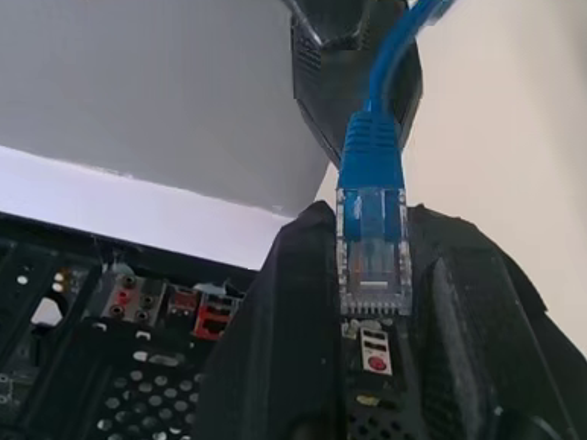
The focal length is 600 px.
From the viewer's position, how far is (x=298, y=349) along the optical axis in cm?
6.5

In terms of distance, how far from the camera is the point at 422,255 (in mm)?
83

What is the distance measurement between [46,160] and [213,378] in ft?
2.753

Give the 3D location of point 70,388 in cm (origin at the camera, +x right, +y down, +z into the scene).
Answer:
(-8.9, 6.7, 24.9)

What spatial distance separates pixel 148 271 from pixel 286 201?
528mm

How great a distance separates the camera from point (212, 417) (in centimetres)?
6.6

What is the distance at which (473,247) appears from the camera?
7.9 cm

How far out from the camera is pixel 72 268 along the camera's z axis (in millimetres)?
304

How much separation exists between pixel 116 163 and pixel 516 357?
2.616 ft

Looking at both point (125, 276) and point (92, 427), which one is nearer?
point (92, 427)

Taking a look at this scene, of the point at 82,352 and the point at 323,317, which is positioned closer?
the point at 323,317

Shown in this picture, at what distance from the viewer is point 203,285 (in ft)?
1.046

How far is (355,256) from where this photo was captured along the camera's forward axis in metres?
0.086

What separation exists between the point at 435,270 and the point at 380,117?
32mm

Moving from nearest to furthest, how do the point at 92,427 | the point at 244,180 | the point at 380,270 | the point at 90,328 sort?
1. the point at 380,270
2. the point at 92,427
3. the point at 90,328
4. the point at 244,180

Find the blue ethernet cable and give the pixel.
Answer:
(370,174)

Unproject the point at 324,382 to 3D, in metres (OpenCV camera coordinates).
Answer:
(0.003, 0.017, 0.063)

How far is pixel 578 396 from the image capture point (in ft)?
0.206
